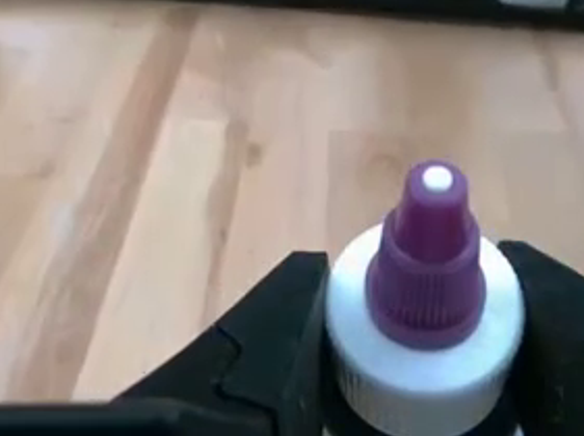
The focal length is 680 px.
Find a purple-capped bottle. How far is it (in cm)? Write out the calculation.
Location: (425, 308)
Endpoints: (331, 339), (518, 346)
Apparent span = √((518 - 331)² + (346 - 339)²) = 187 px
Physical span ≈ 2.4 cm
Distance from the camera = focal length × physical span / apparent span = 680 × 2.4 / 187 = 8.7 cm
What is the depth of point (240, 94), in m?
0.400
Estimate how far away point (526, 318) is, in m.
0.086
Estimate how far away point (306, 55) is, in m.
0.436
